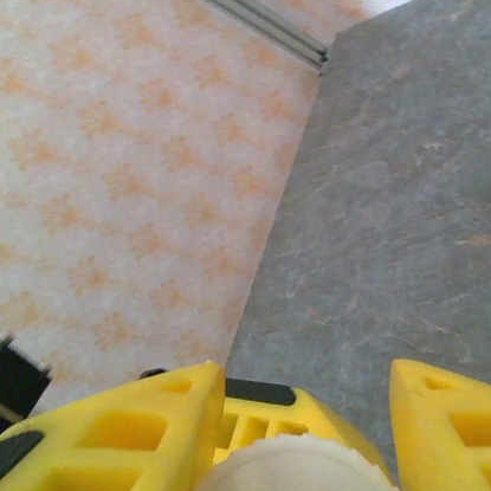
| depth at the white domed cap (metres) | 0.074 |
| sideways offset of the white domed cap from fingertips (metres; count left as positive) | 0.004 |
